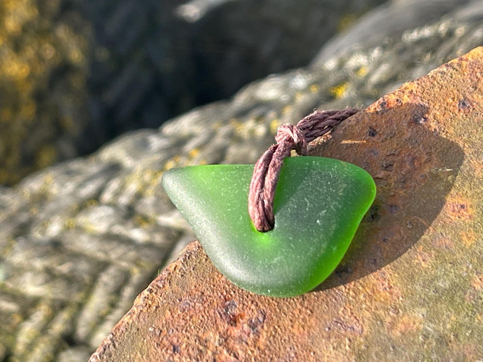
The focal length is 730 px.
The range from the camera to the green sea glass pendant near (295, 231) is 10 centimetres.
